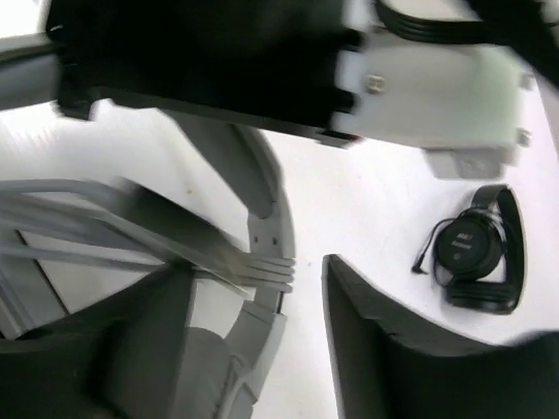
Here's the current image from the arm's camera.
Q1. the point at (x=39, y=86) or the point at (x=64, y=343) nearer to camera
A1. the point at (x=64, y=343)

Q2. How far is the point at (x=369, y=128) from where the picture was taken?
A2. 12.5 cm

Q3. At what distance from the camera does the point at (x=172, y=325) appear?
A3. 11.7 cm

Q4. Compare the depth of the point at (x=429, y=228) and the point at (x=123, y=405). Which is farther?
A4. the point at (x=429, y=228)

